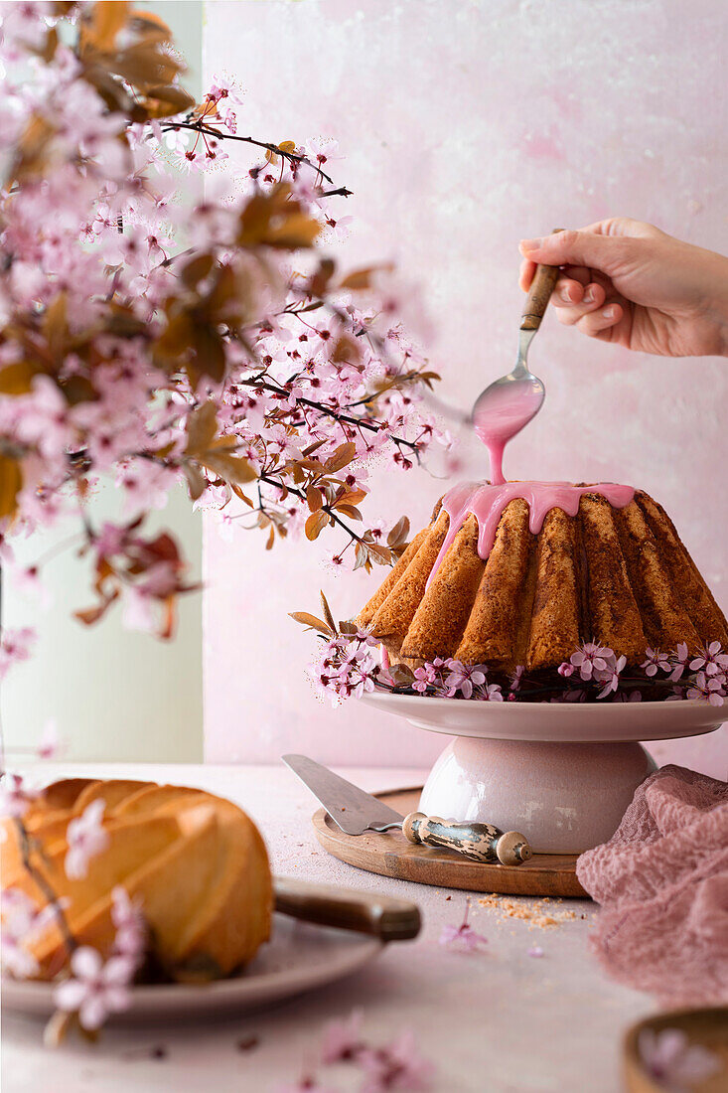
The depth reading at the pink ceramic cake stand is 46.0 inches.
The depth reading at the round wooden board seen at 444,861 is 44.6 inches.
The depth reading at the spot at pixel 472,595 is 47.3 inches.
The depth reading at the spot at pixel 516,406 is 50.4 inches.
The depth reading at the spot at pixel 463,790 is 46.9 inches.
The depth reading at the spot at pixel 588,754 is 46.3 inches.
